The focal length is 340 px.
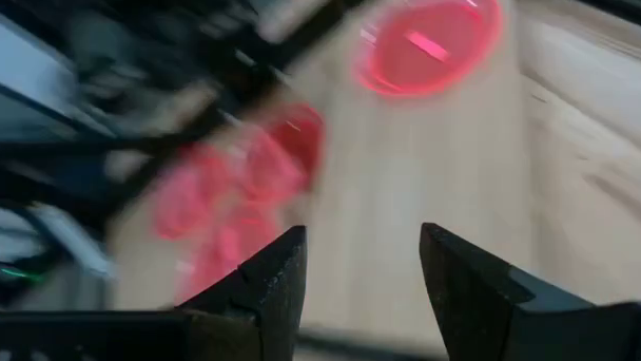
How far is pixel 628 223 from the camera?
0.829 feet

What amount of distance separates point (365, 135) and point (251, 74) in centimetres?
28.2

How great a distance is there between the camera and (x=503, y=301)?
6.1cm

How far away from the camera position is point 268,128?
0.528 meters

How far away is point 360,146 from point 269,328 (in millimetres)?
306

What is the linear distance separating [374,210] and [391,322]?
0.098 metres

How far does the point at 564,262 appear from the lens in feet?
0.862

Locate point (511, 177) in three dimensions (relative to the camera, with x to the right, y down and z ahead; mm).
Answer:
(153, -2, 267)

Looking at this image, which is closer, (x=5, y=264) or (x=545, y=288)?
(x=545, y=288)

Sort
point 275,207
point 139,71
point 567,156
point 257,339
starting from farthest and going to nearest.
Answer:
1. point 275,207
2. point 139,71
3. point 567,156
4. point 257,339

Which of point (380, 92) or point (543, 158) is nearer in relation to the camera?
point (543, 158)

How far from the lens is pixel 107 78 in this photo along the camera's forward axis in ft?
1.114

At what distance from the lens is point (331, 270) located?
0.312 m

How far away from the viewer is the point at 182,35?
34.2cm

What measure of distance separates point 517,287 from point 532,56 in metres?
0.377

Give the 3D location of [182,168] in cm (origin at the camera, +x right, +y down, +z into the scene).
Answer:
(-23.6, -2.1, 59.6)

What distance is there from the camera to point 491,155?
0.283 metres

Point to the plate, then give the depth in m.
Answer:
(429, 42), 0.371 m
